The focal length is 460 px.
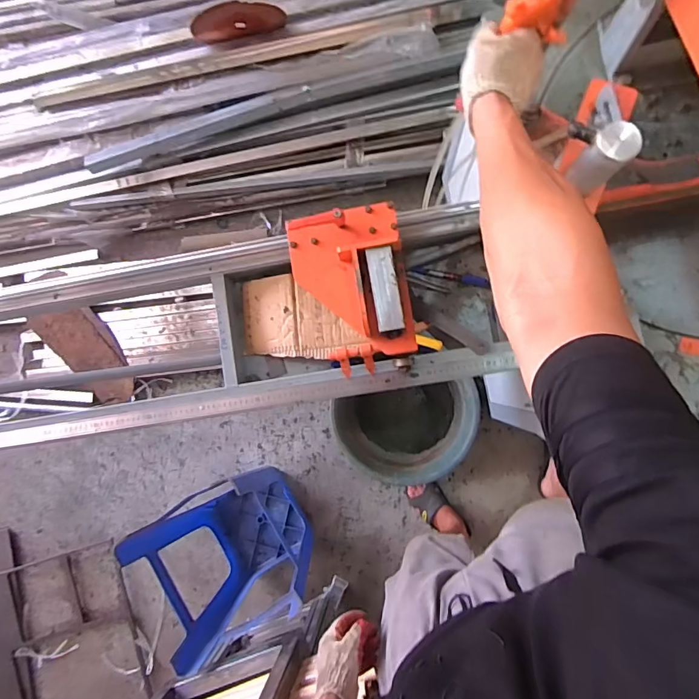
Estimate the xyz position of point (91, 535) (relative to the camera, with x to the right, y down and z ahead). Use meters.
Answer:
(-0.804, 0.579, 1.439)

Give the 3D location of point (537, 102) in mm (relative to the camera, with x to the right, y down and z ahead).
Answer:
(295, -389, 724)

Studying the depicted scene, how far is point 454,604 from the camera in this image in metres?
0.645

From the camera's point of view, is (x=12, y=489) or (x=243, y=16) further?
(x=12, y=489)

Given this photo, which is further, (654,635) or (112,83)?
(112,83)

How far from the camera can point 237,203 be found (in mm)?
1453

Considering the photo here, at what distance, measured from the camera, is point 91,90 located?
4.534 feet

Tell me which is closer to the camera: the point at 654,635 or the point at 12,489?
the point at 654,635

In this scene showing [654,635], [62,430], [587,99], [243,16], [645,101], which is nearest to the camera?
[654,635]

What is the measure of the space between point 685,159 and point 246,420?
122.9 cm

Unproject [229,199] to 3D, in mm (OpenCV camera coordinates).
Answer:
(-376, -469, 1444)

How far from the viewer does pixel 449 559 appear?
84.7 centimetres

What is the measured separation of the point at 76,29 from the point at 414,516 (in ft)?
5.900

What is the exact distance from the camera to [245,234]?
4.864ft

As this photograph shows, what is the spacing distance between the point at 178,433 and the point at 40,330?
1.786ft

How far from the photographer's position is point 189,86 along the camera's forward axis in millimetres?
1339

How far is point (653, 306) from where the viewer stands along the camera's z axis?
68.9 centimetres

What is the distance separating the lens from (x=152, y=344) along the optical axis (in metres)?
1.463

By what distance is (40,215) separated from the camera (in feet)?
4.789

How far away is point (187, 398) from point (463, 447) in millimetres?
764

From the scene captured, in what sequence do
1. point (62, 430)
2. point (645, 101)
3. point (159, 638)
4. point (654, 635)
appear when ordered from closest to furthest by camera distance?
point (654, 635)
point (645, 101)
point (62, 430)
point (159, 638)

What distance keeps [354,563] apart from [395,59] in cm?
142.2

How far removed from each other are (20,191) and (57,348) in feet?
1.654
